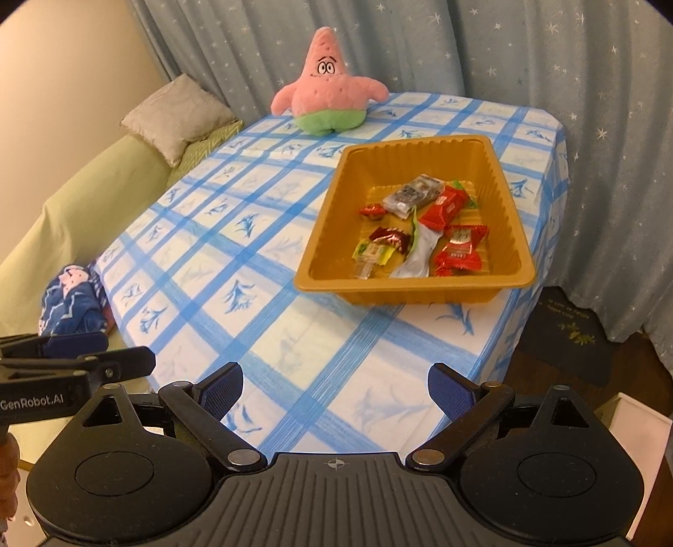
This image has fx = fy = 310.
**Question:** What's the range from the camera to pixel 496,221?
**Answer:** approx. 0.306 m

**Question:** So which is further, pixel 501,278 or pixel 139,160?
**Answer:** pixel 139,160

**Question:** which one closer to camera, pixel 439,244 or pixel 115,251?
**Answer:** pixel 439,244

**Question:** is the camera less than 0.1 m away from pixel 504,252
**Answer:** nope

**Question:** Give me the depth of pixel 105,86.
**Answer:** approx. 1.100 m

